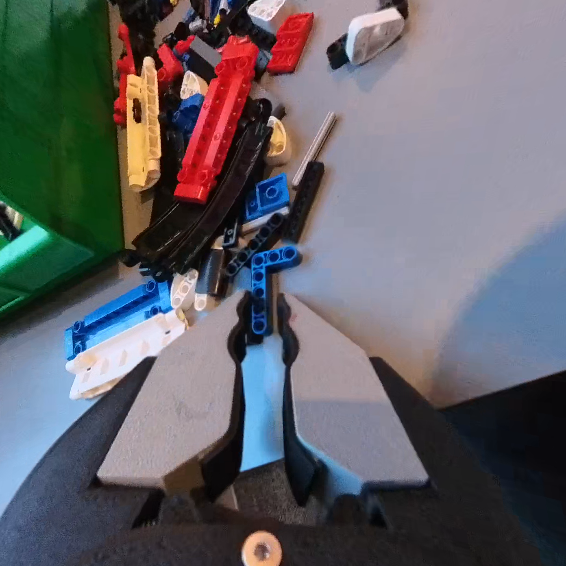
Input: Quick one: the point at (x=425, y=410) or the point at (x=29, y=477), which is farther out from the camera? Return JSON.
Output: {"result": "point at (x=425, y=410)"}
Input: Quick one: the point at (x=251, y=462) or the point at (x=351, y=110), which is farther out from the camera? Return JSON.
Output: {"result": "point at (x=351, y=110)"}
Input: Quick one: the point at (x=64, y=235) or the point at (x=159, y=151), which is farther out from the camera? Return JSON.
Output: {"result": "point at (x=159, y=151)"}
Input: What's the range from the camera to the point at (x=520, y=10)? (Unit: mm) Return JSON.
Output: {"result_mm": 153}
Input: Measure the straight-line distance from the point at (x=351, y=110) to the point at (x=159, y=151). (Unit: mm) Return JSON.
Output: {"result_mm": 111}
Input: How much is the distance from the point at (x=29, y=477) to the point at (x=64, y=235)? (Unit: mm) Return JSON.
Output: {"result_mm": 139}
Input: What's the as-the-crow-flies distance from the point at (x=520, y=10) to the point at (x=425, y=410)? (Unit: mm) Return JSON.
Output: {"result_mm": 168}
